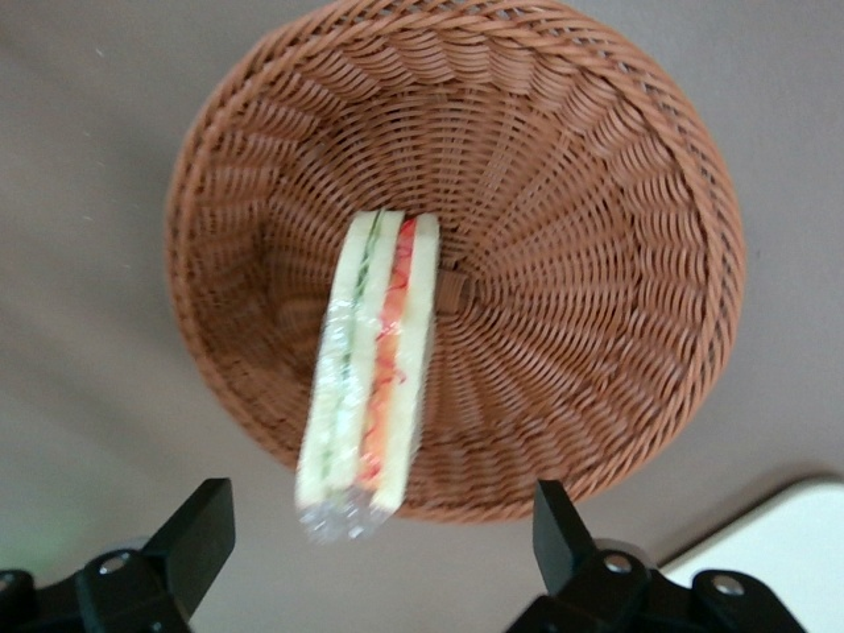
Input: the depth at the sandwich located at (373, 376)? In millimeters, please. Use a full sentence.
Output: The sandwich located at (373, 376) appears at a camera distance of 244 mm.
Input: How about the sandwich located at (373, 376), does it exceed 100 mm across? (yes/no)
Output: no
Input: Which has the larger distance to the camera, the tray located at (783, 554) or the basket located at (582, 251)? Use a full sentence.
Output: Between the tray located at (783, 554) and the basket located at (582, 251), the one lying at greater depth is the tray.
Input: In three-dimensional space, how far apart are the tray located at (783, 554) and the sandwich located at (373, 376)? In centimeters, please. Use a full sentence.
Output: The distance of the tray located at (783, 554) from the sandwich located at (373, 376) is about 34.3 cm.
